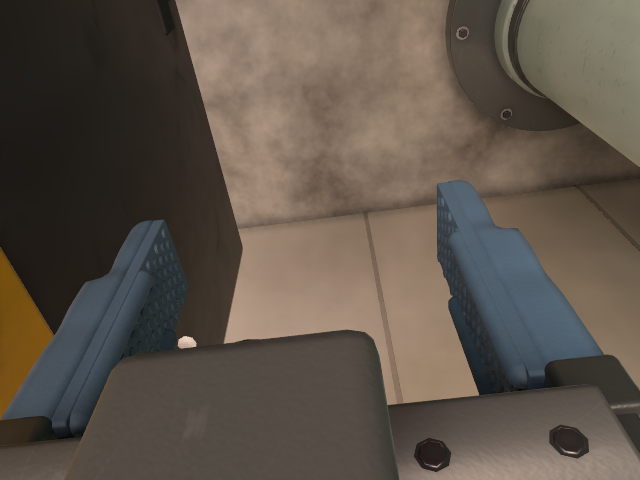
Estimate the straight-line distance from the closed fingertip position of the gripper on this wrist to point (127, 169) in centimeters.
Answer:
12.2

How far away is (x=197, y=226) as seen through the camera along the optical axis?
0.334 metres

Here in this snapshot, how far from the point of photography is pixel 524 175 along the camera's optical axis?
48.99 inches

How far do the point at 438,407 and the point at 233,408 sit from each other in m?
0.035

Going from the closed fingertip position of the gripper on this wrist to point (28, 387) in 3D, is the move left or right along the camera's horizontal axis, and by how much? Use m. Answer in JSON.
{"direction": "left", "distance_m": 0.054}

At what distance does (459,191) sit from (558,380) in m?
0.069

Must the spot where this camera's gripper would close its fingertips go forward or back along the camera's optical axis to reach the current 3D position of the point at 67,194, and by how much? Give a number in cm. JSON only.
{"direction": "forward", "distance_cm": 2.4}

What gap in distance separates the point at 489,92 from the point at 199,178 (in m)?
0.907

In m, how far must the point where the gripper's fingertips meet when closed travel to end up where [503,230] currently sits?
0.063

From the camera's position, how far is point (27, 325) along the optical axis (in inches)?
5.85

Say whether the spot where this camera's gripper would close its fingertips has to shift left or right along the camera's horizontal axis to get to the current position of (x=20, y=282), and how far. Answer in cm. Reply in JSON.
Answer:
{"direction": "left", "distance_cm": 8.6}

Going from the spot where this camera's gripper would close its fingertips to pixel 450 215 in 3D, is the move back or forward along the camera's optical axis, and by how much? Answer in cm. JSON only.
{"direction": "back", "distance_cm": 2.5}

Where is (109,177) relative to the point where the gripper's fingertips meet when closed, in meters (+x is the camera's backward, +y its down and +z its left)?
(-0.058, -0.027, 0.089)

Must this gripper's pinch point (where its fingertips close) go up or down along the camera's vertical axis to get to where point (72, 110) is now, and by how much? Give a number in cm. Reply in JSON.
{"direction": "up", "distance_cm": 5.1}

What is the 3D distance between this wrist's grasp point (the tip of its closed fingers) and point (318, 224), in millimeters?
1116

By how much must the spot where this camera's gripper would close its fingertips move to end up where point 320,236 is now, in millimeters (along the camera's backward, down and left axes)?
(-1066, -8, -6)

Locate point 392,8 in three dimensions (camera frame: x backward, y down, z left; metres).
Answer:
(-1.024, -0.487, -0.153)

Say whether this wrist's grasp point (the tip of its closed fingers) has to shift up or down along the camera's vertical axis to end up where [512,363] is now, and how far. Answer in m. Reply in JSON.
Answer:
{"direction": "down", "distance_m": 0.023}

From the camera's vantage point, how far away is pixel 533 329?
0.093 m

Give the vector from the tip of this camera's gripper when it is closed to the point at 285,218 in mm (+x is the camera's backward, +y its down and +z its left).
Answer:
(-1146, -57, 88)
